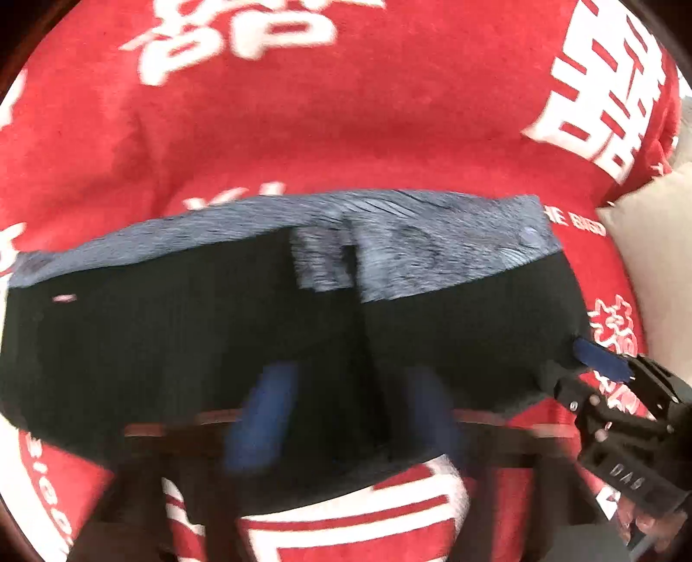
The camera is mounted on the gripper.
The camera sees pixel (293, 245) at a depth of 16.5 cm.
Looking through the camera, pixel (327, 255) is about 15.7 cm away.
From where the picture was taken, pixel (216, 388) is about 13.9 cm away.
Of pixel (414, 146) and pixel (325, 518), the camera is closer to pixel (325, 518).
